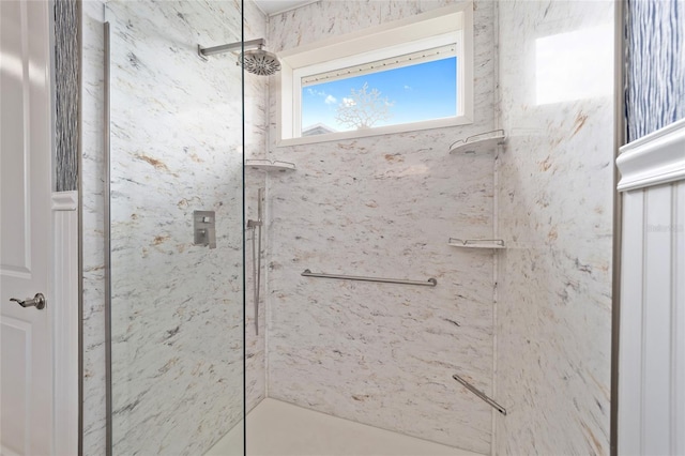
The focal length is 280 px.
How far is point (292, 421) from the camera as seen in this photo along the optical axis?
175cm

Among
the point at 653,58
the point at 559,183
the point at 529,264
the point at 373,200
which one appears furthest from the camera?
the point at 373,200

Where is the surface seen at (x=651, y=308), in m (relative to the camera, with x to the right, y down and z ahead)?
(0.48, 0.12, 0.44)

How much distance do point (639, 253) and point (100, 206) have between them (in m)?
1.51

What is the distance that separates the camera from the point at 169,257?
1.07m

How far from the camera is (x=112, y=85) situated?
3.45ft

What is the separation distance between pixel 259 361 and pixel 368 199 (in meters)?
1.30

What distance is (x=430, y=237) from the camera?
1583mm

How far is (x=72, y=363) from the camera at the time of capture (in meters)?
1.03

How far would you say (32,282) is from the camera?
111 cm

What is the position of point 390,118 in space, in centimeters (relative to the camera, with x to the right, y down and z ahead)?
(29, -68, 174)

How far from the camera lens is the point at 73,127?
1.00m

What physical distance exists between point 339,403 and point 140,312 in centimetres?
128

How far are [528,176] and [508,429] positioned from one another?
3.64 ft

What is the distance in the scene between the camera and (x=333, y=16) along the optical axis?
1.77m

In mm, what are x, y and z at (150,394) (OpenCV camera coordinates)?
(-743, 643, 1091)

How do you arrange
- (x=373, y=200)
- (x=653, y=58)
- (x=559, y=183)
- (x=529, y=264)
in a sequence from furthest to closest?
(x=373, y=200) → (x=529, y=264) → (x=559, y=183) → (x=653, y=58)

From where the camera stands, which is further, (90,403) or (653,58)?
(90,403)

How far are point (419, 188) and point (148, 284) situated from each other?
1362 millimetres

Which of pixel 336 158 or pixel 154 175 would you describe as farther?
pixel 336 158

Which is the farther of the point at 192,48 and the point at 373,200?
the point at 373,200

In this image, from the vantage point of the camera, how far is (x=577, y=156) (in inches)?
26.7

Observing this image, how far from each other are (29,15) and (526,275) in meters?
2.12
